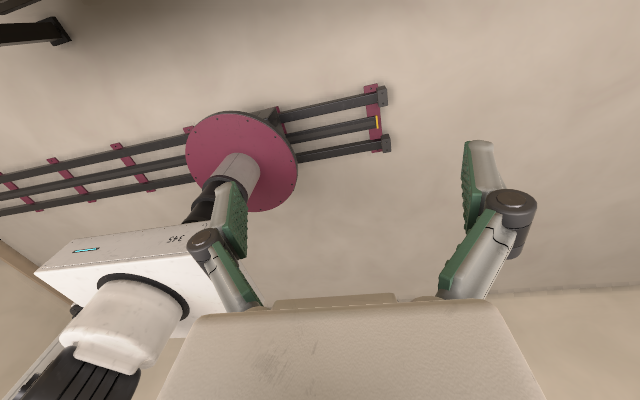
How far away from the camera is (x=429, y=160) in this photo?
1.244 metres

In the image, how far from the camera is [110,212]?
1631 mm

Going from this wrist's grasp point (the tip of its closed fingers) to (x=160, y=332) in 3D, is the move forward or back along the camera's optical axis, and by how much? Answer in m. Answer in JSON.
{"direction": "forward", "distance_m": 0.317}

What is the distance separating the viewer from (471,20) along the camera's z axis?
899 mm

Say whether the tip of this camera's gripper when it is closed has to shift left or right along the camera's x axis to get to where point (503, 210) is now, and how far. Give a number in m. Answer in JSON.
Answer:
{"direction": "right", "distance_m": 0.052}

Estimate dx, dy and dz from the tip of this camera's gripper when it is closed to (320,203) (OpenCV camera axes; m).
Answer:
(-0.012, 0.034, 1.302)

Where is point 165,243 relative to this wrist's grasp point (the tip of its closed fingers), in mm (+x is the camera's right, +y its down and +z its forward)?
(-317, 99, 326)

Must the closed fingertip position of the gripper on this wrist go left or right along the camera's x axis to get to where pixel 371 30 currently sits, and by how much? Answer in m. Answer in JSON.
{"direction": "right", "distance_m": 0.181}

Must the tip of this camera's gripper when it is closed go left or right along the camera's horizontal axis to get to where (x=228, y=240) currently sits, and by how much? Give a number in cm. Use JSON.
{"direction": "left", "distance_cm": 6.2}

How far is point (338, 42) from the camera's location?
0.969 meters

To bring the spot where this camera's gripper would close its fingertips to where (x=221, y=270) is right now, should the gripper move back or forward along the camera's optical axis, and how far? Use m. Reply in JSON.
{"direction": "back", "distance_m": 0.058}

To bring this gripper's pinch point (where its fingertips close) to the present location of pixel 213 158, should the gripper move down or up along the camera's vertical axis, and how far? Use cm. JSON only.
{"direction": "up", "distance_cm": 15.9}

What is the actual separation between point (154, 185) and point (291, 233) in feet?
2.776

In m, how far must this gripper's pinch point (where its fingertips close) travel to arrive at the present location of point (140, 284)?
0.524

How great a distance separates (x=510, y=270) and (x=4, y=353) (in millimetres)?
3779

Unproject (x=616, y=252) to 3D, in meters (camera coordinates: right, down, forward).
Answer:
(1.830, 0.324, 1.525)

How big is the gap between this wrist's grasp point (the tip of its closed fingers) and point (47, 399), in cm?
52.7

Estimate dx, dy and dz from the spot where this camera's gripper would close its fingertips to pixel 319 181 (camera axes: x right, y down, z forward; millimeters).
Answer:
(-17, -89, 1210)

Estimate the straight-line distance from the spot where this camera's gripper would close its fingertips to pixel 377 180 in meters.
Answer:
1.219

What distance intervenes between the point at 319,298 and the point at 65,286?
733mm
